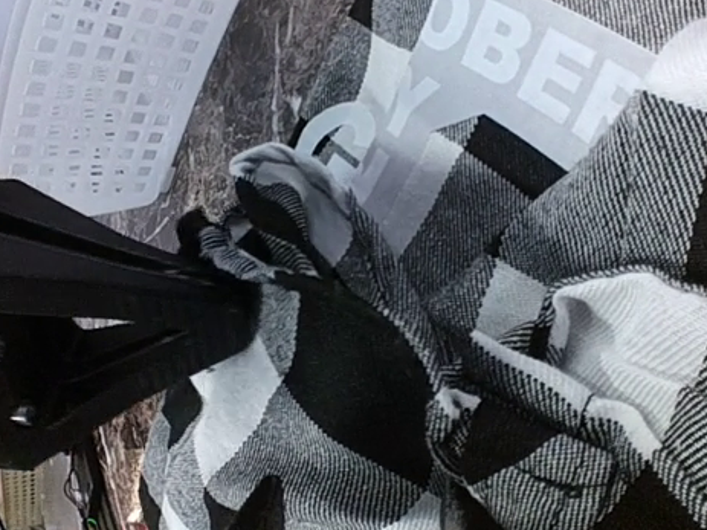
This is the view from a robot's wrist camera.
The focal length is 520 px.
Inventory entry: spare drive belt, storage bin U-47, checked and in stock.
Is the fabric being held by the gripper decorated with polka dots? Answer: No, the fabric has a checked pattern rather than polka dots.
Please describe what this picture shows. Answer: A black gripper is grasping a crumpled black-and-white checked cloth with pale lettering on it, while a white perforated plastic container stands nearby on a dark, mottled surface.
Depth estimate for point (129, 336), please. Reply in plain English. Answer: Its depth is about 12.7 centimeters.
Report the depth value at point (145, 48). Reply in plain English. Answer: Somewhere near 21.1 centimeters.
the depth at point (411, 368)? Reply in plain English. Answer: Roughly 9.8 centimeters from the viewpoint.
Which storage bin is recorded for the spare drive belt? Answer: The spare drive belt is recorded in storage bin U-47.
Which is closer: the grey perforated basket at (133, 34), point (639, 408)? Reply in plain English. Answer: I'd say point (639, 408).
